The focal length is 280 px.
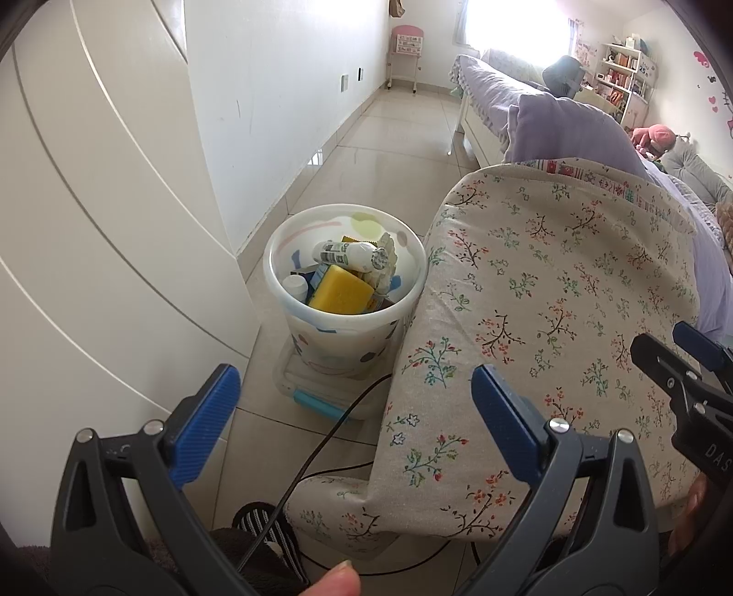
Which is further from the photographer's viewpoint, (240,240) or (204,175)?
(240,240)

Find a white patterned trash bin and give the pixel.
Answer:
(293,330)

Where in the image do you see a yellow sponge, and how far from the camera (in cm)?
[341, 293], 32.4 cm

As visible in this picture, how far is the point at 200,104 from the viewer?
35.5 cm

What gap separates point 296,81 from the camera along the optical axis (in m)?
0.660

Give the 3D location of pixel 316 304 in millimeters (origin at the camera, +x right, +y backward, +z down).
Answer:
(-44, -322, 18)

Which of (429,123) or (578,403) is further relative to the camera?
(429,123)

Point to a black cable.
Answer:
[311, 458]

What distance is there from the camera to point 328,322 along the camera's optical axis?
262mm

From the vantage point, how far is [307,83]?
0.739 m

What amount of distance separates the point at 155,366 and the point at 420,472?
0.284 meters

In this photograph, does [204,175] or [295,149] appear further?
[295,149]

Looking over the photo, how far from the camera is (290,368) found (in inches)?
16.39

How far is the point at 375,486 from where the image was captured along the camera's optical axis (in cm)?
16.4

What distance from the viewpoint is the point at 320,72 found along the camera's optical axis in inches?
31.75

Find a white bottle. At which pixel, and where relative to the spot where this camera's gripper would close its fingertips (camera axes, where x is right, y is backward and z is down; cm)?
(347,255), offset (-0.8, -20.9, -7.5)

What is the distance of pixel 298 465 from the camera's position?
0.423 meters

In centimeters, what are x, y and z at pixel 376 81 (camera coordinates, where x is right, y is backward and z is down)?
(17.8, -189.0, -172.8)

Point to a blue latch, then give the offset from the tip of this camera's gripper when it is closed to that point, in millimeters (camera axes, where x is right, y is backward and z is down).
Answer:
(316, 404), offset (-55, -251, 132)

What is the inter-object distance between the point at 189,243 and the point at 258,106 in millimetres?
433

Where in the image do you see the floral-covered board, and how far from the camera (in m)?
(549, 298), 0.273 m

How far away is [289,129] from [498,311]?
0.758m

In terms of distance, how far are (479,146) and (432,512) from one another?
1.346 meters
